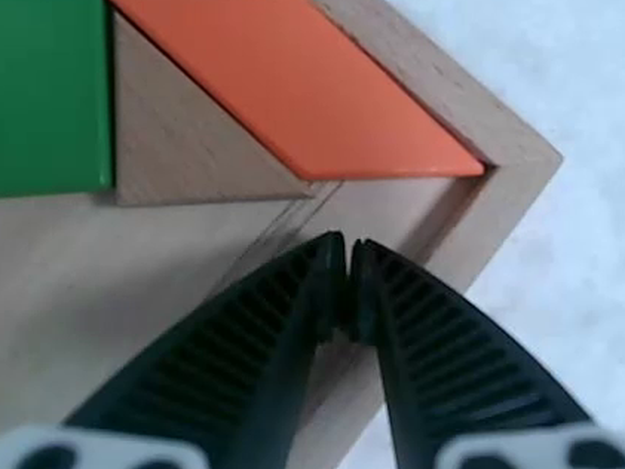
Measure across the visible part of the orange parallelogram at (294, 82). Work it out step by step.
Real span ≈ 2.4 cm
Edges: (249, 130), (342, 32)
Span in the image = √((342 − 249)² + (130 − 32)²) = 135 px
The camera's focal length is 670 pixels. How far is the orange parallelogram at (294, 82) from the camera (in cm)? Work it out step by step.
Depth = focal length × real span / span in the image = 670 × 2.4 / 135 = 11.9 cm
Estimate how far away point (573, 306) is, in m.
0.13
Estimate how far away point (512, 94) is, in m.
0.13
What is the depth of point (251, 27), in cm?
11.8
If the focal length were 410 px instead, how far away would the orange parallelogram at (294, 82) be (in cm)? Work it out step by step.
Depth = focal length × real span / span in the image = 410 × 2.4 / 135 = 7.3 cm
